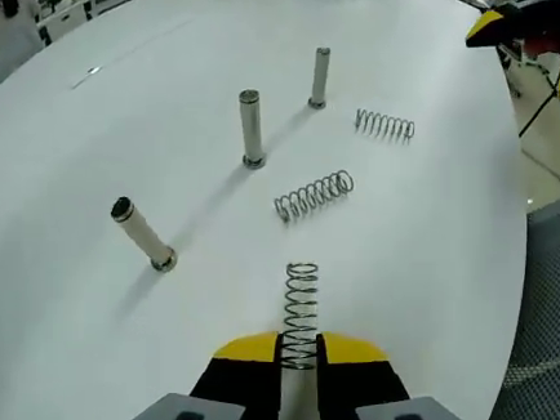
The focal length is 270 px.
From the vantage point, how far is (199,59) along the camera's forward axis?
29.8 centimetres

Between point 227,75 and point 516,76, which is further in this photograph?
point 516,76

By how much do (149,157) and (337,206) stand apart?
0.152 m

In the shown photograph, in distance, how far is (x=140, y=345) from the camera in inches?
4.93

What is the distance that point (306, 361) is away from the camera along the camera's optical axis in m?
0.120

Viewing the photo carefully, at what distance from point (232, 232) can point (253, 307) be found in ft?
0.158

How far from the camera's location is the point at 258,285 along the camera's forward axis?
14.7cm

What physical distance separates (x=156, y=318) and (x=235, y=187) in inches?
3.91

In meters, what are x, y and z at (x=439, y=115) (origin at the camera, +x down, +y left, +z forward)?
(-0.101, -0.165, 0.239)

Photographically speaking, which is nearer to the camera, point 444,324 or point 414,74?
point 444,324

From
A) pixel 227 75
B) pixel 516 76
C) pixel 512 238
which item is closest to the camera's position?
pixel 512 238

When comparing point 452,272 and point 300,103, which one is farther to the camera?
point 300,103

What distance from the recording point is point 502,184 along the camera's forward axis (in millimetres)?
189

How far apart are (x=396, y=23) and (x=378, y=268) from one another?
0.527 metres

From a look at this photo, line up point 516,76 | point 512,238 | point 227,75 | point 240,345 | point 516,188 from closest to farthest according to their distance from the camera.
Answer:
point 240,345, point 512,238, point 516,188, point 227,75, point 516,76

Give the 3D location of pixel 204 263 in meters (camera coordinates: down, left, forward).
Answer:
(0.031, 0.045, 0.154)

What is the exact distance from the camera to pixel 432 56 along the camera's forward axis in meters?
0.335

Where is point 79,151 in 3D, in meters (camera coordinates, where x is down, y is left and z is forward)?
(-0.057, 0.199, 0.212)

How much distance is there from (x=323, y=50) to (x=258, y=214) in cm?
13.9

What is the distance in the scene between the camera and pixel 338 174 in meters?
0.178

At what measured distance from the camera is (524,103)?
6.019 feet

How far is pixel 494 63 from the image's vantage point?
0.375 meters

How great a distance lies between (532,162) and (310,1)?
199.3 centimetres
